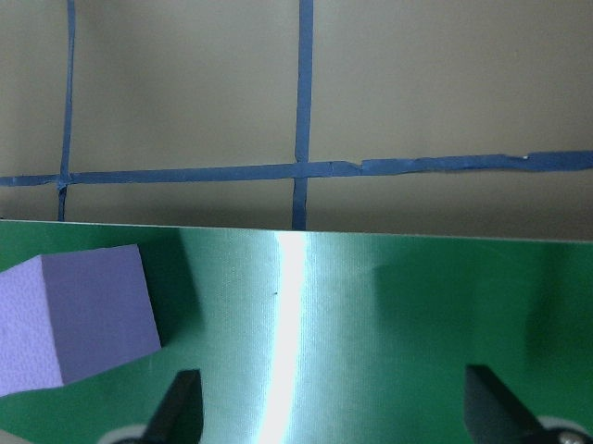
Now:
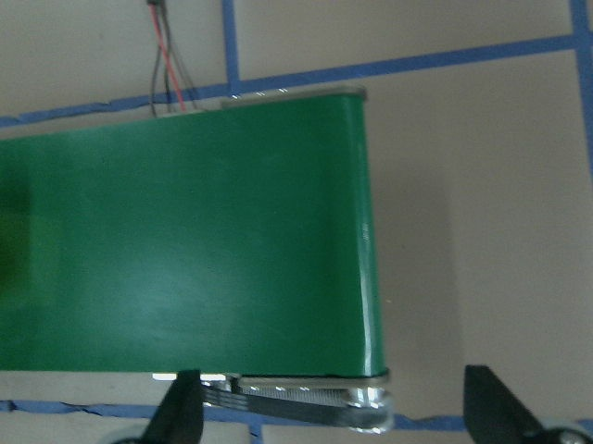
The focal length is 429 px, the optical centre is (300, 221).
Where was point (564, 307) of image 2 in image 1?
out of view
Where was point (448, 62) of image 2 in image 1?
out of view
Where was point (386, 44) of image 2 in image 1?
out of view
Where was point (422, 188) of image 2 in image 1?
out of view
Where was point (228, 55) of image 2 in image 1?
out of view
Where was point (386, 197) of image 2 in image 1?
out of view
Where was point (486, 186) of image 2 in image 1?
out of view
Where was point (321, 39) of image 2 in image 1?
out of view
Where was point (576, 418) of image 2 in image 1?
out of view
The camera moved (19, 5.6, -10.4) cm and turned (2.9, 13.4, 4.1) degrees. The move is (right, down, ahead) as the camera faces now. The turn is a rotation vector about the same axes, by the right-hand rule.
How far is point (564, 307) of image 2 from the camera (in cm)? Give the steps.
In image 1: out of view, so can't triangulate
Estimated depth ≈ 27.0 cm
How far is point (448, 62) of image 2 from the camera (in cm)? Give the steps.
In image 1: out of view, so can't triangulate
Estimated depth ≈ 29.6 cm
